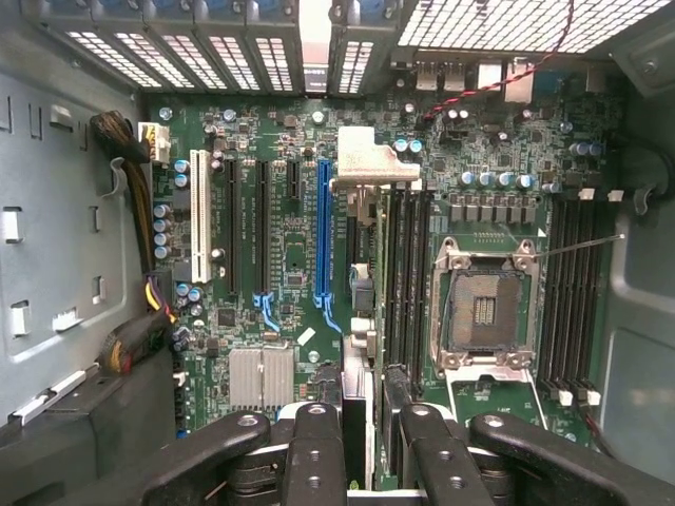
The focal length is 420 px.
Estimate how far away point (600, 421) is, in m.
0.305
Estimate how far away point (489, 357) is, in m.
0.297
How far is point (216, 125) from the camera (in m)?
0.275
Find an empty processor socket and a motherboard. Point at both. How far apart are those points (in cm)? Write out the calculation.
Empty processor socket: at (483, 306), depth ~ 29.5 cm
Motherboard: at (280, 273), depth ~ 28.8 cm
Offset across the image ~ 14.6 cm
Depth offset = 29.5 - 28.8 = 0.7 cm
Distance = sqrt(offset across the image**2 + depth offset**2) = sqrt(14.6**2 + 0.7**2) = 14.6 cm
